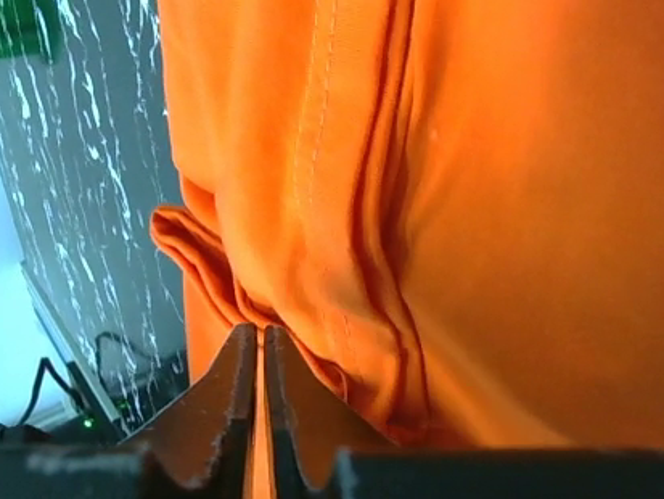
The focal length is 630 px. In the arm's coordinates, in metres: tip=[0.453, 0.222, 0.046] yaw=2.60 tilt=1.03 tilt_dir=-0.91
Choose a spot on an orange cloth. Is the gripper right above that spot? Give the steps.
Orange cloth: pixel (473, 87)
Spot straight below the gripper: (324, 306)
Offset right in the image ≈ 0.025 m
Offset up in the image ≈ 0.061 m
Image right, in the arm's axes = (cos(yaw), sin(yaw)) = (cos(2.60), sin(2.60)) = (-0.857, 0.516)
Image up, in the arm's axes = (-sin(yaw), cos(yaw)) = (-0.516, -0.857)
Move = offset right × image right + offset up × image up = 0.025 × (-0.857, 0.516) + 0.061 × (-0.516, -0.857) = (-0.053, -0.039) m
Goal = tip + move = (0.453, 0.222) + (-0.053, -0.039) = (0.400, 0.183) m
Distance to move = √((-0.053)² + (-0.039)²) = 0.066 m
Lined up (within 0.02 m)? 0.066 ≥ 0.02, so no
